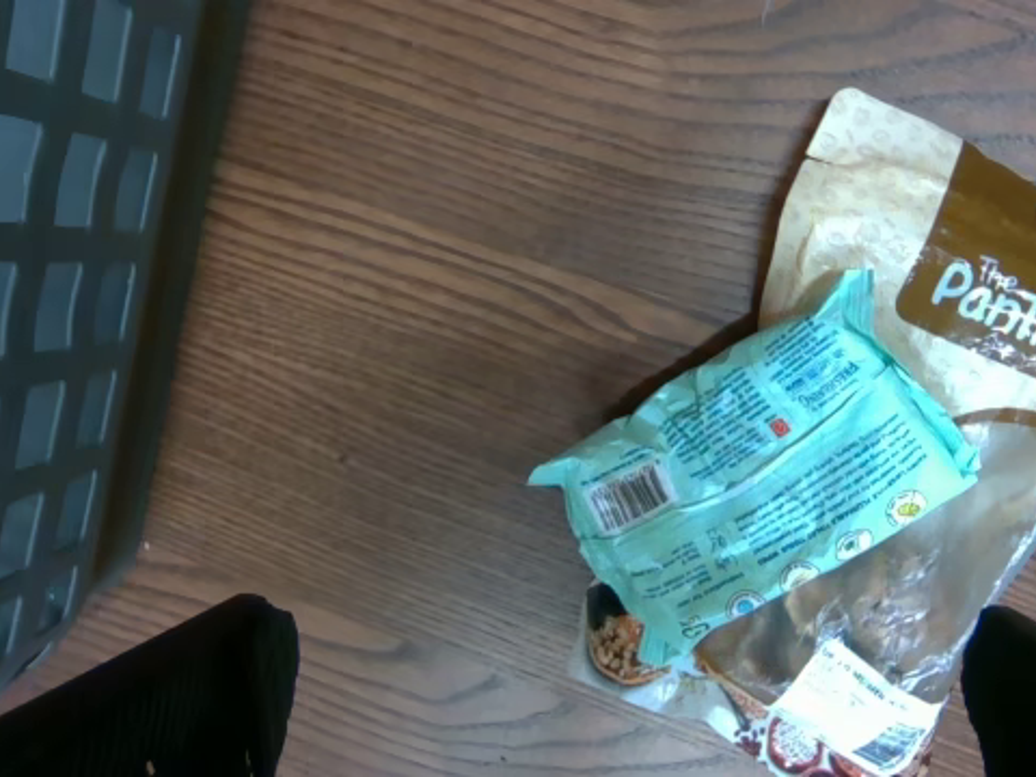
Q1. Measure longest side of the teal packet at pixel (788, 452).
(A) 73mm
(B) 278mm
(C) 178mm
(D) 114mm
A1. (D)

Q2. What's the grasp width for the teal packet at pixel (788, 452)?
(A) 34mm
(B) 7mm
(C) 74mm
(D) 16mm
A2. (C)

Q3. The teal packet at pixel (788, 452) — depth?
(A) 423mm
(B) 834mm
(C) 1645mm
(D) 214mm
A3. (D)

